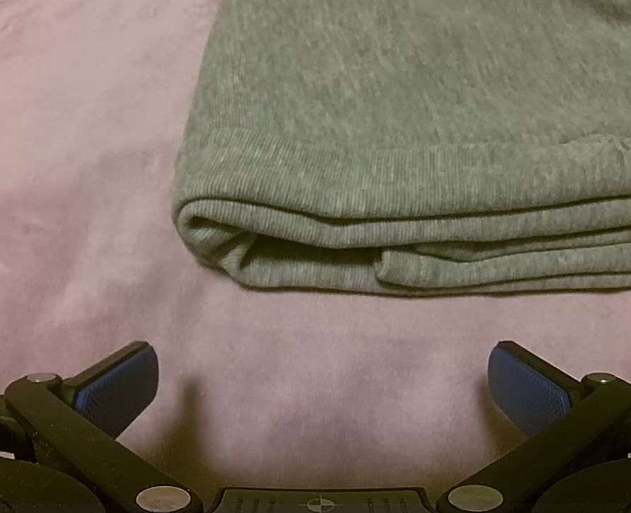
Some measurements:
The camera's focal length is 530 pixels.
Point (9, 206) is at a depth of 23.6 cm.
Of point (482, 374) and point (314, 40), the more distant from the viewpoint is point (314, 40).
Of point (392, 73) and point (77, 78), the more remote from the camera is point (77, 78).
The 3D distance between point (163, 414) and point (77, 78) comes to 22.3 cm.
